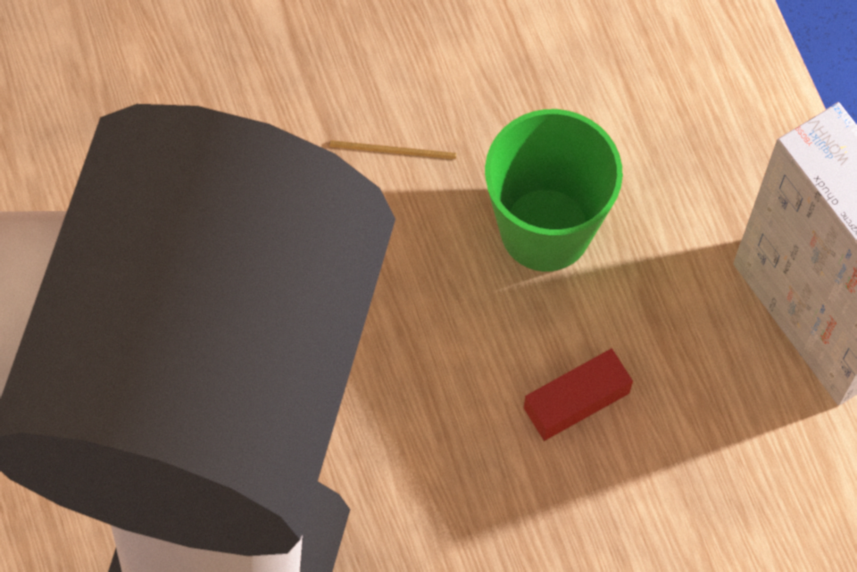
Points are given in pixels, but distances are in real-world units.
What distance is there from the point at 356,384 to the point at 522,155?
15.0 centimetres

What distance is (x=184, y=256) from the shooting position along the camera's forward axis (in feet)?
2.05

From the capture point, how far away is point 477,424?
3.911ft

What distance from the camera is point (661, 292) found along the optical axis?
1.22m

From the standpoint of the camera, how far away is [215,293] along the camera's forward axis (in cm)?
62.1

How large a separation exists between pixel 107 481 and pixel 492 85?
0.66 meters

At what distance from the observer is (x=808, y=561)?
1166mm

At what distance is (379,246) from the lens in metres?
0.67

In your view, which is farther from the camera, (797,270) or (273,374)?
(797,270)

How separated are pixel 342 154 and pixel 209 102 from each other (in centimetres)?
8.1

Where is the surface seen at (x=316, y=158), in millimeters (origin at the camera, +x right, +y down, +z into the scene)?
(-32, -36, 644)

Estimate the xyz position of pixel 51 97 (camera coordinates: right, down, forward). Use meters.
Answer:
(-0.210, -0.105, 1.260)

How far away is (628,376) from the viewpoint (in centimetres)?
118.0

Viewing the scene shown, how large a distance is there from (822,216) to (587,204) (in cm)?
17.7

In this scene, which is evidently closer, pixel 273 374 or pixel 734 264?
pixel 273 374

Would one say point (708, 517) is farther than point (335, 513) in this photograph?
Yes

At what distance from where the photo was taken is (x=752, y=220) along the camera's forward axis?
1162 millimetres

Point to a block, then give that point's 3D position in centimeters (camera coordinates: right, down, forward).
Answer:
(578,394), at (7.8, 5.7, 117.6)
